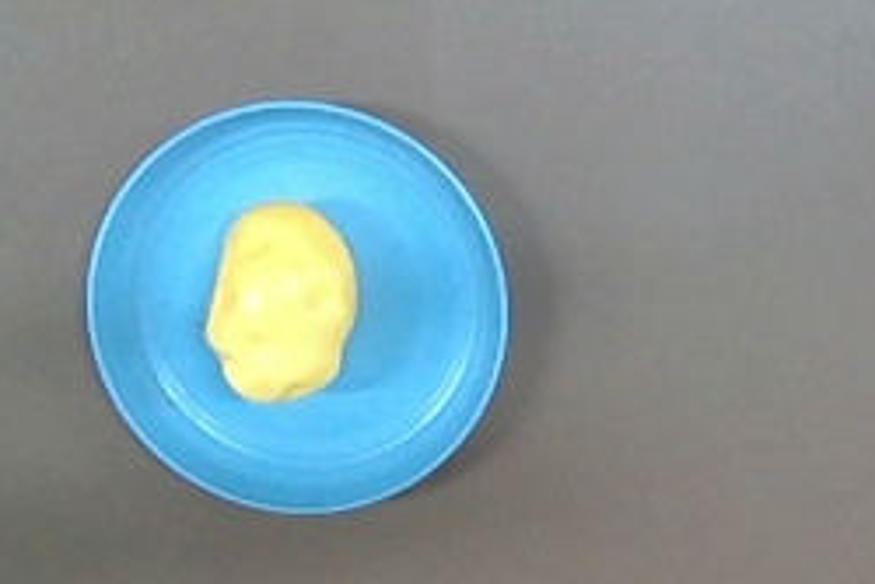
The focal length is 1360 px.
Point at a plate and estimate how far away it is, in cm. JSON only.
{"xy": [358, 442], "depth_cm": 66.8}
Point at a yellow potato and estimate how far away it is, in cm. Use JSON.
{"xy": [288, 295], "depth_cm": 60.2}
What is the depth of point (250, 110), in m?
0.634
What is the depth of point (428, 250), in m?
0.651
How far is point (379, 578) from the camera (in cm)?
69.4
